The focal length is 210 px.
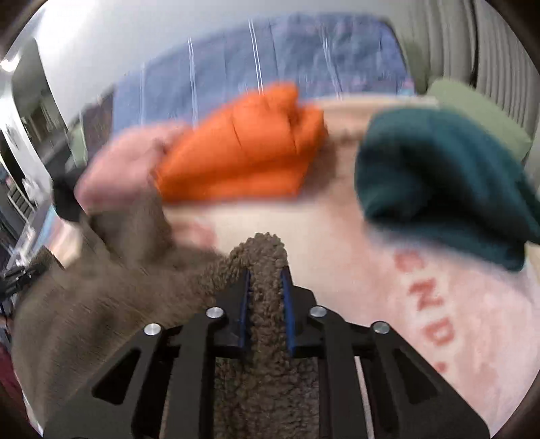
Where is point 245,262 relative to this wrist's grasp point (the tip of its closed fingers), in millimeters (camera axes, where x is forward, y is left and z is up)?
(1, 15, 10)

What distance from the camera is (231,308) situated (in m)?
0.08

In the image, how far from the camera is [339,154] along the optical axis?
335 mm

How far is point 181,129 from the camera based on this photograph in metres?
0.38

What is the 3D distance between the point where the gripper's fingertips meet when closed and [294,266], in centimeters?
5.4

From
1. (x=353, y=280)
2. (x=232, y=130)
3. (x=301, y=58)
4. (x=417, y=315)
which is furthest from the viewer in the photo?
(x=301, y=58)

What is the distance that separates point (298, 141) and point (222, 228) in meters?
0.13

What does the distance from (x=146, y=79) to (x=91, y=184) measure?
90.2 cm

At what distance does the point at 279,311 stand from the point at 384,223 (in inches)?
5.53

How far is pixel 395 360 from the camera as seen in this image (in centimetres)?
4.7

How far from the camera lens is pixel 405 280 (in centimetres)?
13.3

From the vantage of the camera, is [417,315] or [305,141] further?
[305,141]

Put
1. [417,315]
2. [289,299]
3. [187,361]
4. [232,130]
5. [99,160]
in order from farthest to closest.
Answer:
[99,160] > [232,130] > [417,315] > [289,299] > [187,361]

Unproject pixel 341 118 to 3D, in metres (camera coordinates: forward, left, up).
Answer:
(0.410, -0.169, 0.232)

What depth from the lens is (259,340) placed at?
8.5 centimetres

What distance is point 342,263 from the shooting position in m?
0.17

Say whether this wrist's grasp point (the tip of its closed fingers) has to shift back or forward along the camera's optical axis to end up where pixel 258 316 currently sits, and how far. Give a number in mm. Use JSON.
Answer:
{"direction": "back", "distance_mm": 36}

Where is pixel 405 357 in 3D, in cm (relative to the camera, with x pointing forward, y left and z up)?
(4.8, -4.8, -4.7)

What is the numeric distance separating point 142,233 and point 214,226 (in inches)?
3.34

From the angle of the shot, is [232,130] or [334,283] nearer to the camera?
[334,283]

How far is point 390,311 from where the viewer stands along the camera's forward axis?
0.12 m

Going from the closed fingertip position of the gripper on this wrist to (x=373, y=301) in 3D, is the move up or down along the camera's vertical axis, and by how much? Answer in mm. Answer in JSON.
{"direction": "down", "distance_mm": 24}

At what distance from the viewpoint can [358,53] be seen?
1.943 ft

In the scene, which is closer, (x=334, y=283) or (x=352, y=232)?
(x=334, y=283)

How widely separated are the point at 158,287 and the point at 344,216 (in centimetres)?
18.3

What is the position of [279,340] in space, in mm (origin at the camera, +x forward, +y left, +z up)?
(86, -6, -56)

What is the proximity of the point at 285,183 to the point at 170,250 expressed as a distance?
0.14 metres
